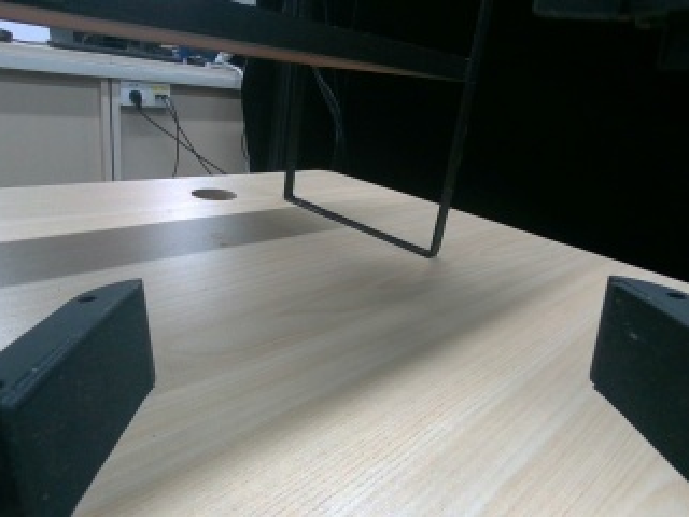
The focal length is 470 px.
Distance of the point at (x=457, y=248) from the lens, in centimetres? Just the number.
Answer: 45.5
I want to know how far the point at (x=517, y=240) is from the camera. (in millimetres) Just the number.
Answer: 523
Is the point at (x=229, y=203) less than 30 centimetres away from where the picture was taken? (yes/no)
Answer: No.
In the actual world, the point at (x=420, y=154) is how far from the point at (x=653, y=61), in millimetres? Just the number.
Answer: 590
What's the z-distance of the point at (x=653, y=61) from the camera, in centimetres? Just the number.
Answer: 96.6
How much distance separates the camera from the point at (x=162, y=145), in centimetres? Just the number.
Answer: 174.3
